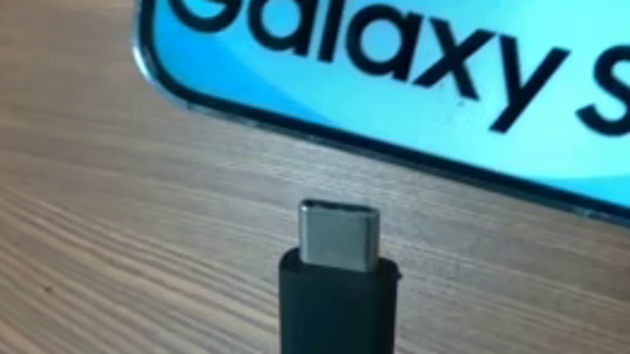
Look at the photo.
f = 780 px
point <246, 333> distance from lens: 39.3 centimetres
the charger at <340, 343> distance to camera: 8.6 centimetres
point <18, 90> depth: 51.9 centimetres
camera depth of point <520, 46>: 7.5 centimetres
point <460, 225>/point <352, 278> farther from lens: point <460, 225>
